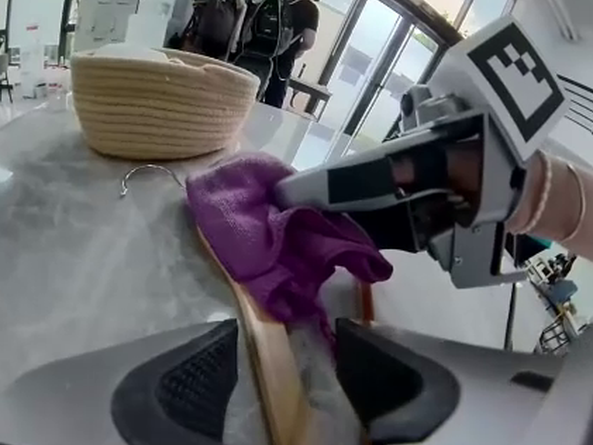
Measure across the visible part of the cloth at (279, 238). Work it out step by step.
Real size: about 5.9 cm
Endpoints: (241, 284), (307, 207)
Apparent size = sqrt((307 - 241)^2 + (284 - 207)^2) = 101 px
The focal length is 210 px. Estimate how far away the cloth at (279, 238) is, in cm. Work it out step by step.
Depth = focal length * real size / apparent size = 210 * 5.9 / 101 = 12.3 cm
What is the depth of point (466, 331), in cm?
17.2
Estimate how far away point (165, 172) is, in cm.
18.8
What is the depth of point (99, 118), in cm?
14.5
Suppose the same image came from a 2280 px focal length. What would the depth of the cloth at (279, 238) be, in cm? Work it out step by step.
Depth = focal length * real size / apparent size = 2280 * 5.9 / 101 = 133.2 cm
